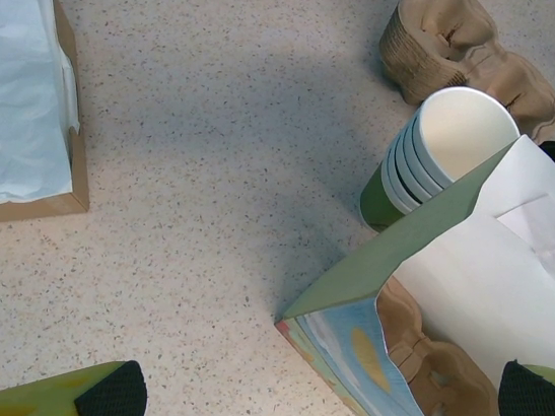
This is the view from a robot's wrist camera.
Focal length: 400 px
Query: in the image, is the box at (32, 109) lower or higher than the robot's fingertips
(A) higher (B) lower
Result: (A) higher
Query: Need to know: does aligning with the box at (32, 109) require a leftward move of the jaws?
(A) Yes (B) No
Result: (A) Yes
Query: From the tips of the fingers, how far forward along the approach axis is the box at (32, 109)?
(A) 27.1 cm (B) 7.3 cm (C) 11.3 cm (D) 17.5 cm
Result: (A) 27.1 cm
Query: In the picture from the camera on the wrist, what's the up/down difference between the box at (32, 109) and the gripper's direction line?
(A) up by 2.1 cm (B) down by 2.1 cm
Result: (A) up by 2.1 cm
